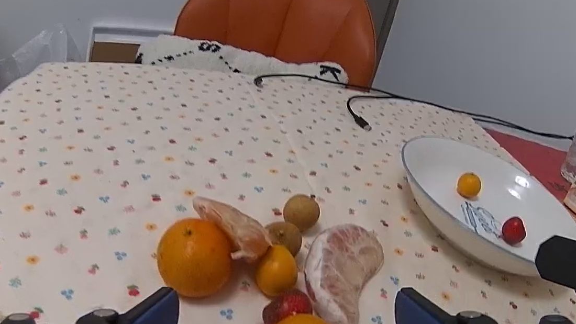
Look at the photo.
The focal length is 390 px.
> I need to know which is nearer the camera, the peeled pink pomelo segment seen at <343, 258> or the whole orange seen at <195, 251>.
whole orange
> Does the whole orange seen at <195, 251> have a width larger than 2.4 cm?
Yes
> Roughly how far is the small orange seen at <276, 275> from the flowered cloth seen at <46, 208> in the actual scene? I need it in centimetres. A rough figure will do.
16
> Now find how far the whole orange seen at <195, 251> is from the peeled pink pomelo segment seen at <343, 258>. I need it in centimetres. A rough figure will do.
9
